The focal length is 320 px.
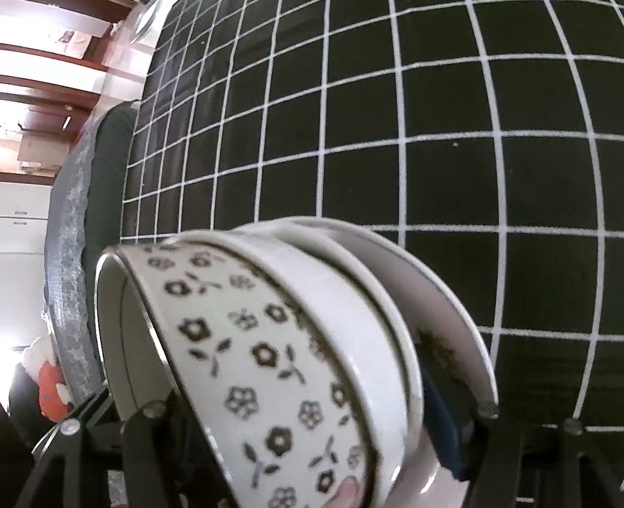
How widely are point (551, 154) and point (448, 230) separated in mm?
75

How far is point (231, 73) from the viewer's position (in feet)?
0.901

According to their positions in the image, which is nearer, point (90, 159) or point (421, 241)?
point (421, 241)

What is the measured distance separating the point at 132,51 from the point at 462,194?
2574 millimetres

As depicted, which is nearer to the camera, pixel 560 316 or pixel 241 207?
pixel 560 316

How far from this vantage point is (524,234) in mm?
136

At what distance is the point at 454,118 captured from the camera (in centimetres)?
15.8

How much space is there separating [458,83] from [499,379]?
0.172 meters

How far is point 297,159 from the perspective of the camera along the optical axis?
0.222 metres

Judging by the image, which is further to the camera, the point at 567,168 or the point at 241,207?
the point at 241,207

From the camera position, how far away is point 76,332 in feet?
1.822

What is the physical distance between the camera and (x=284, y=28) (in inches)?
9.31

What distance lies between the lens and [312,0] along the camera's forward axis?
21.9 centimetres

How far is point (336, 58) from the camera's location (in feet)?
0.671

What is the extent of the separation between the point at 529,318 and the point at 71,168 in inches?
38.16

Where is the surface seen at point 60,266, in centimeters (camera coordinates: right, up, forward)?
(-63.7, -2.4, 61.1)

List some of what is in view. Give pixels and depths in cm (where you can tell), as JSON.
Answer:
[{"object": "table", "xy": [474, 120], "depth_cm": 15.1}, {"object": "plain white bowl", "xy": [360, 306]}]

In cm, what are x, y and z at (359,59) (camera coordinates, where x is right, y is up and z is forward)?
(3.3, 13.9, 19.3)
